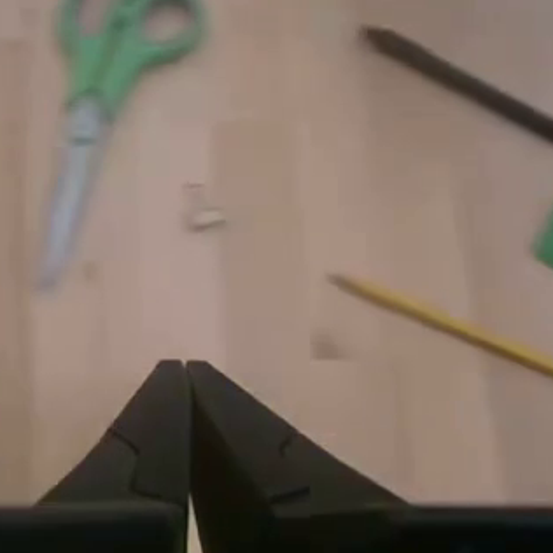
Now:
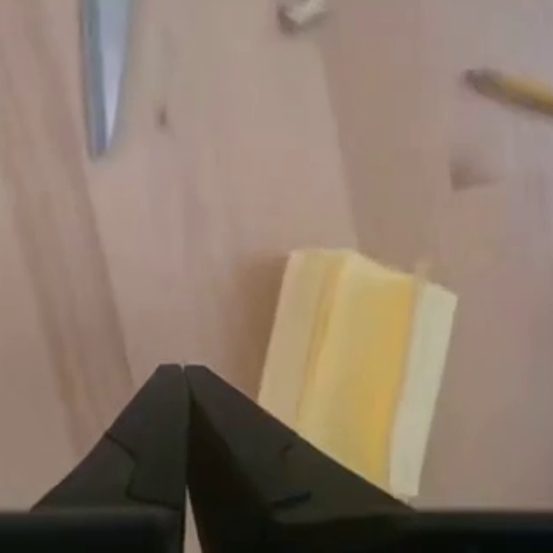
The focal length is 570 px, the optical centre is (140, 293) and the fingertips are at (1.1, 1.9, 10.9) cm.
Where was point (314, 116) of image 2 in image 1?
[205, 288]
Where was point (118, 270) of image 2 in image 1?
[39, 369]
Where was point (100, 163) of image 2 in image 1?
[42, 295]
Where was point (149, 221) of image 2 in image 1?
[68, 339]
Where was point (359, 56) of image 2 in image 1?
[247, 253]
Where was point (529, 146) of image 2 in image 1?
[385, 336]
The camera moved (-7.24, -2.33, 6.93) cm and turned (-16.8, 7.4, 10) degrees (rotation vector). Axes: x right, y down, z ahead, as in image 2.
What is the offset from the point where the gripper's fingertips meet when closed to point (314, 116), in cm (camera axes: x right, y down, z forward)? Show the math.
Match in image 1: (205, 288)
Lens distortion: small
Without the rotation = (205, 288) rotated by (16.8, -7.4, -10) degrees = (115, 111)
Shift in x = 115 − 314 = -199 px
Pixels from centre = 115 − 140 = -25 px
Depth = (focal length × move right − pixels from centre × move ahead) / shift = (570 × (-7.24) − (-25) × 6.93) / (-199) = (-4126.8 − (-173.25)) / (-199) = -3953.55 / (-199) = 19.9 cm
Right of the camera = (x − centre x) × depth / focal length = (314 − 140) × 19.9 / 570 = 6.1 cm
Down from the camera = (y − centre y) × depth / focal length = (116 − 293) × 19.9 / 570 = -6.2 cm
From the fingertips = (right, down, depth) − fingertips = (6.1, -6.2, 19.9) − (1.1, 1.9, 10.9) = (5.0, -8.1, 9.0) cm
Would the fingertips close on that exact spot? no
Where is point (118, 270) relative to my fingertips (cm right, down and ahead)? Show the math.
Match in image 1: (39, 369)
Lens distortion: small
Without the rotation = (39, 369) rotated by (16.8, -7.4, -10) degrees = (-39, 225)
Shift in x = -39 − 118 = -157 px
Pixels from centre = -39 − 140 = -179 px
Depth = (focal length × move right − pixels from centre × move ahead) / shift = (570 × (-7.24) − (-179) × 6.93) / (-157) = (-4126.8 − (-1240.47)) / (-157) = -2886.33 / (-157) = 18.4 cm
Right of the camera = (x − centre x) × depth / focal length = (118 − 140) × 18.4 / 570 = -0.7 cm
Down from the camera = (y − centre y) × depth / focal length = (270 − 293) × 18.4 / 570 = -0.7 cm
From the fingertips = (right, down, depth) − fingertips = (-0.7, -0.7, 18.4) − (1.1, 1.9, 10.9) = (-1.8, -2.6, 7.5) cm
Would the fingertips close on that exact spot? no
